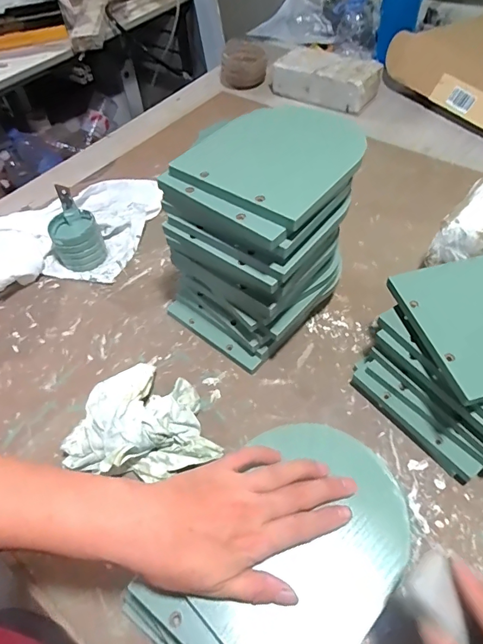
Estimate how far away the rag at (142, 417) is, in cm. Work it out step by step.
Edges: (60, 450), (223, 450)
True size ≈ 16.9 cm
Apparent size = 223 - 60 = 163 px
Focal length ≈ 430 px
Depth = focal length * true size / apparent size = 430 * 16.9 / 163 = 44.6 cm
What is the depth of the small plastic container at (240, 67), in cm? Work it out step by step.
Edges: (243, 39), (243, 90)
True size ≈ 11.4 cm
Apparent size = 90 - 39 = 51 px
Depth = focal length * true size / apparent size = 430 * 11.4 / 51 = 96.1 cm
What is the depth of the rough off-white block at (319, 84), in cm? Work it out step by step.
Edges: (271, 67), (378, 90)
True size ≈ 22.5 cm
Apparent size = sqrt((378 - 271)^2 + (90 - 67)^2) = 109 px
Depth = focal length * true size / apparent size = 430 * 22.5 / 109 = 88.8 cm
